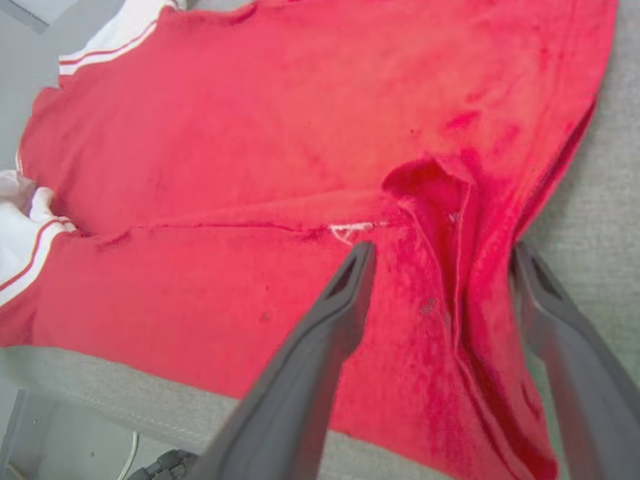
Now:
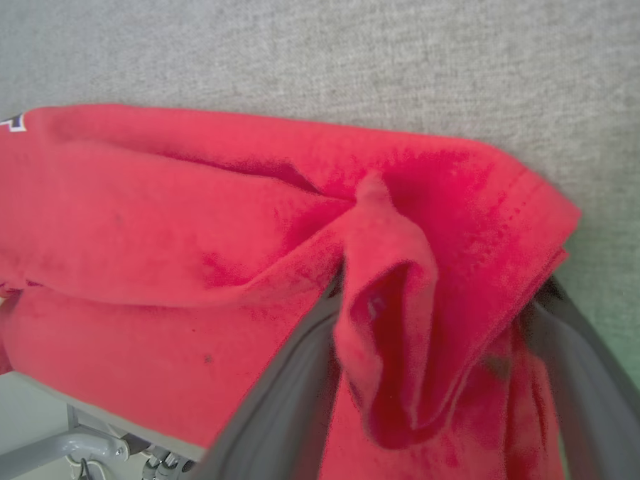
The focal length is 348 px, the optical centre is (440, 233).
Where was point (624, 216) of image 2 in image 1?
[609, 166]
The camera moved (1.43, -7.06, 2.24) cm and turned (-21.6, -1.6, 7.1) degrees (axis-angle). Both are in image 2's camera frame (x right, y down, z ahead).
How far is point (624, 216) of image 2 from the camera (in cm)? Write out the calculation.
In image 1: (609, 166)
Lens distortion: small
With the camera's turn undone = (609, 166) rotated by (21.6, 1.6, -7.1) degrees = (632, -18)
Disparity in y = -18 - 216 = -234 px
Pixels from centre = -18 - 233 = -251 px
Depth = (focal length × move down - pixels from centre × move ahead) / disparity = (348 × (-7.06) - (-251) × 2.24) / (-234) = (-2456.88 - (-562.24)) / (-234) = -1894.64 / (-234) = 8.1 cm
